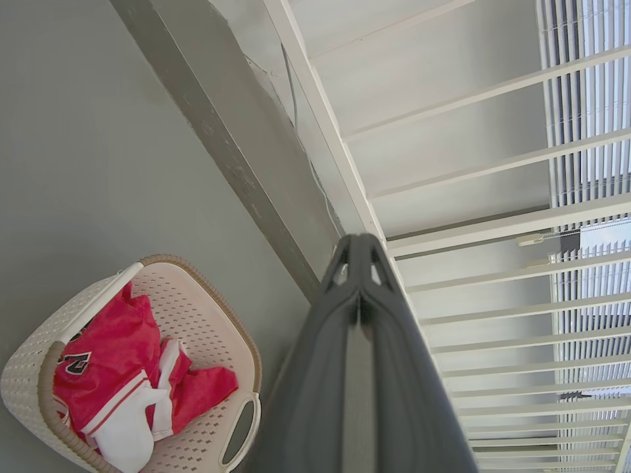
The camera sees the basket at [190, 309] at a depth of 507 millimeters.
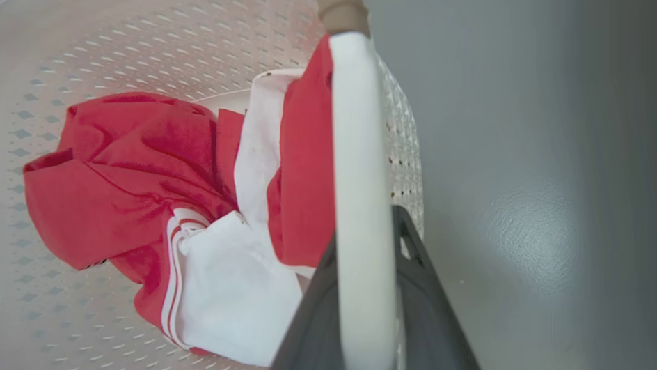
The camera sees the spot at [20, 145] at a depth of 229 millimeters.
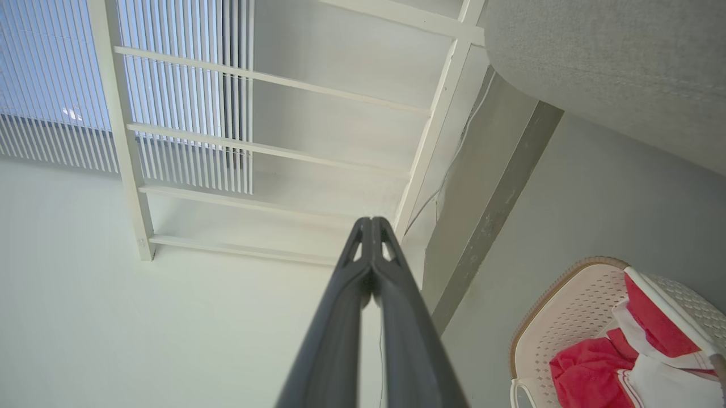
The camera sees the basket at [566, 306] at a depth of 418 millimeters.
